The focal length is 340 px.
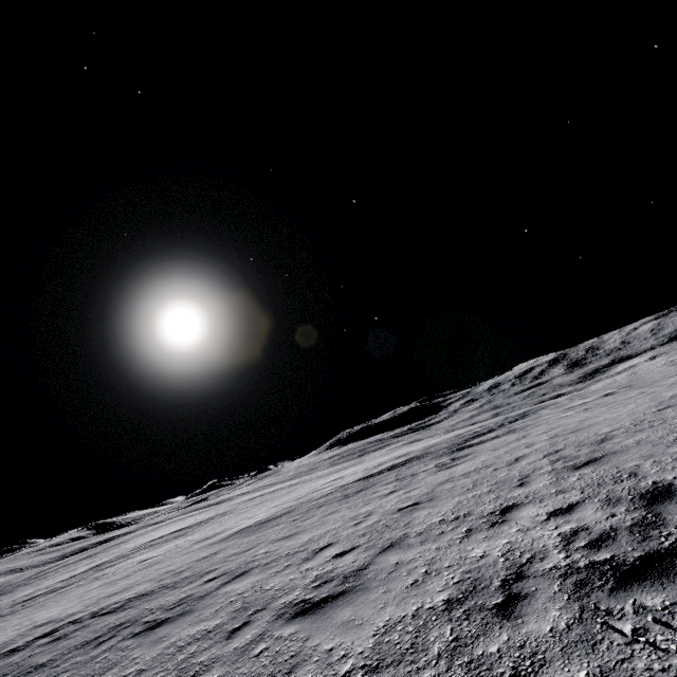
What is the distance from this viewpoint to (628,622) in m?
2.72

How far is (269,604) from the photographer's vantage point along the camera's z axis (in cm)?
568

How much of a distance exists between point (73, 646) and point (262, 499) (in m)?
23.0

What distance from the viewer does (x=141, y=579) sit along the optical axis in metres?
12.6

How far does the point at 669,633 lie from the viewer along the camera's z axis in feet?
8.22

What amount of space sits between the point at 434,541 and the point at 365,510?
458 centimetres

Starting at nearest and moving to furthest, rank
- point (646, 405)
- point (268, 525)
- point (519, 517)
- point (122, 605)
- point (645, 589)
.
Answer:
point (645, 589) → point (519, 517) → point (122, 605) → point (646, 405) → point (268, 525)

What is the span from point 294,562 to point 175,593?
366 centimetres

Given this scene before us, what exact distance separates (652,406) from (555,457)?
4.38 metres

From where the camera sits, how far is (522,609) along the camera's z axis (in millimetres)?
3314

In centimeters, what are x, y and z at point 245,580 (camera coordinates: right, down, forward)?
(-205, 535, 749)

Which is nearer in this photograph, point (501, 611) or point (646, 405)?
point (501, 611)

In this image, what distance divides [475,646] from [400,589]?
1.62 meters

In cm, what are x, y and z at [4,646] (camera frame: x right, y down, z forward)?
(-967, 894, 981)

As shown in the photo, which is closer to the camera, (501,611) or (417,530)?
(501,611)

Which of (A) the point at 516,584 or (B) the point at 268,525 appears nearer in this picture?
(A) the point at 516,584

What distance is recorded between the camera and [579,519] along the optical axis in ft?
15.2

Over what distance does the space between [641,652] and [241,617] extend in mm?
5450

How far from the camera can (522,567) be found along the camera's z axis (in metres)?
4.00

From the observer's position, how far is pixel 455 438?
74.1 ft

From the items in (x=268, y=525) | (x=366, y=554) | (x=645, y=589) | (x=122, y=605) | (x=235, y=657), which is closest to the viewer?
(x=645, y=589)

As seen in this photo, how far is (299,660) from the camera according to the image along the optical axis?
387 cm

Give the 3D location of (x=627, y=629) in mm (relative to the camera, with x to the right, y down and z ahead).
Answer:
(2274, 2290, 2660)
